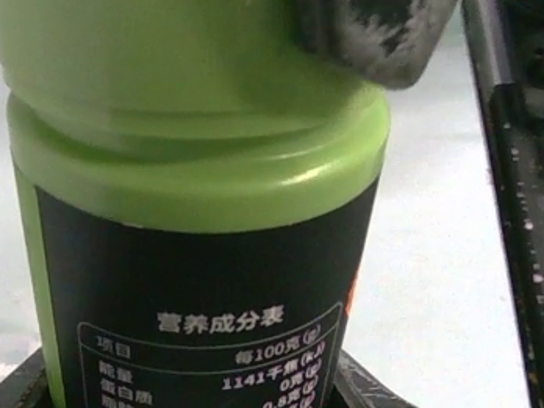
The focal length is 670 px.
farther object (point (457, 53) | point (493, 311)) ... point (457, 53)
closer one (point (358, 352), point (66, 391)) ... point (66, 391)
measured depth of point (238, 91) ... 67 mm
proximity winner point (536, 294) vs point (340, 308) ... point (340, 308)
